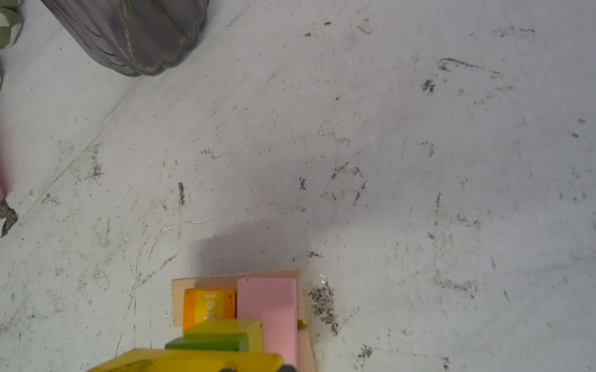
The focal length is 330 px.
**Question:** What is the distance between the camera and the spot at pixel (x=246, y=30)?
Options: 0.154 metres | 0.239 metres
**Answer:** 0.239 metres

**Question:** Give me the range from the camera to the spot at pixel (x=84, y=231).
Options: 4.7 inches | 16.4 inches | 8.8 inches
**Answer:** 8.8 inches

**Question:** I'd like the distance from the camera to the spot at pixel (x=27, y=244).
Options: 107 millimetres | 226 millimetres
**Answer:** 226 millimetres

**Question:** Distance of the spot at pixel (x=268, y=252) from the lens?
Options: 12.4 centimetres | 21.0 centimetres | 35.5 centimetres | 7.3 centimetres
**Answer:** 21.0 centimetres

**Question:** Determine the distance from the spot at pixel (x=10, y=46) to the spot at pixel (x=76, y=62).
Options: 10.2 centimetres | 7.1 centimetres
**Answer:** 7.1 centimetres

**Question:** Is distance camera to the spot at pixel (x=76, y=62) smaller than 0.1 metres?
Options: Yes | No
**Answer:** No

